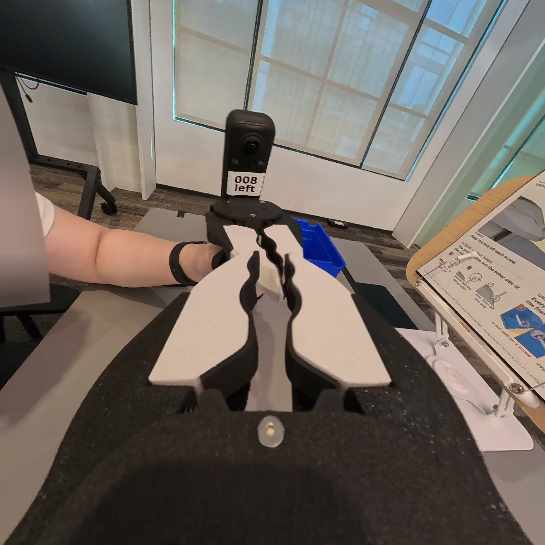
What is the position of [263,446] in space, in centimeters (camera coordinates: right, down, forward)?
(-0.2, 3.6, 4.7)

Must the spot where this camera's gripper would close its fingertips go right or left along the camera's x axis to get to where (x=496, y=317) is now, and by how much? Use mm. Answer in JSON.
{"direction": "right", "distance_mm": 308}

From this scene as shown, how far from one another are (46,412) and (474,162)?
4012 millimetres

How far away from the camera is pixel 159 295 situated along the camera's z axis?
430 mm

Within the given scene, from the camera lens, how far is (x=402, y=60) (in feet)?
7.923

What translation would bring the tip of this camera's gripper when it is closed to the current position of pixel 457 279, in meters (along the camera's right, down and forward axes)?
(0.304, 0.022, 0.232)

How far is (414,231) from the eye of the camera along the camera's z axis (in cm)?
316.8

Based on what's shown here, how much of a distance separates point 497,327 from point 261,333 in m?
0.344

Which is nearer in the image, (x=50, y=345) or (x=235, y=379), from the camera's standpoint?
(x=235, y=379)

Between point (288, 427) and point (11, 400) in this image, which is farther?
point (11, 400)

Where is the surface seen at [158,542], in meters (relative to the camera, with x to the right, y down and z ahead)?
(-0.018, 0.042, 0.036)

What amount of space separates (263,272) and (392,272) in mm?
2656

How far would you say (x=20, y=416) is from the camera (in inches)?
9.70

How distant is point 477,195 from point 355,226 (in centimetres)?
186.8

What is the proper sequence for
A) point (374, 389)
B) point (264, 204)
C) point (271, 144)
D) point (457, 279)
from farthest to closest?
point (457, 279) > point (264, 204) > point (271, 144) > point (374, 389)

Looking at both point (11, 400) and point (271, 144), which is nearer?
point (271, 144)

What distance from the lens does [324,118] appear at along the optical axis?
8.602ft

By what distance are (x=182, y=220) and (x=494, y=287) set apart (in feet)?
2.354

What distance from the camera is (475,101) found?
8.442 feet

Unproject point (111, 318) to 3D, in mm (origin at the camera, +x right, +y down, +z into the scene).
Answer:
(-260, 75, 368)

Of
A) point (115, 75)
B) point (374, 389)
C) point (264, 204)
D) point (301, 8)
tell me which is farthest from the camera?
point (301, 8)

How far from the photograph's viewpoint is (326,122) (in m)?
2.647

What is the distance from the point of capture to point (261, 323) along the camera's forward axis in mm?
436

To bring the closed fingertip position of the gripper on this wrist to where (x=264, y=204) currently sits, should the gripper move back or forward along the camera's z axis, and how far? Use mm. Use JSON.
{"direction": "forward", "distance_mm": 111}

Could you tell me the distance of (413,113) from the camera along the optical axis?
2714 mm

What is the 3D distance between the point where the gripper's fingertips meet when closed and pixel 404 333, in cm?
48.8

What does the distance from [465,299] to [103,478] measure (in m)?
0.452
